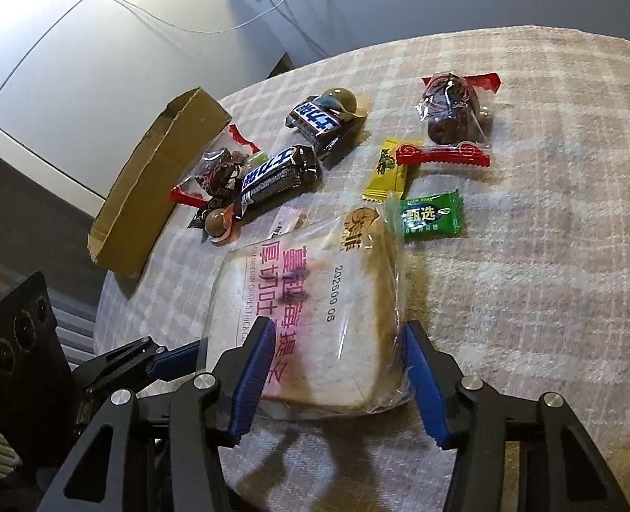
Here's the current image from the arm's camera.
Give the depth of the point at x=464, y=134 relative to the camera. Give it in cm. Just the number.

14.1

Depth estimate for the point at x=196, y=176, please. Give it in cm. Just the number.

23.6

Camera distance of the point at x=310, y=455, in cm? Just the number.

12.8

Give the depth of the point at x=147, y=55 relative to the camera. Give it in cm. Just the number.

42.9

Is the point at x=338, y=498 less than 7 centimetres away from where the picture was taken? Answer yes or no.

no

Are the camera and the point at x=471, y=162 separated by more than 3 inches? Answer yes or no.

yes

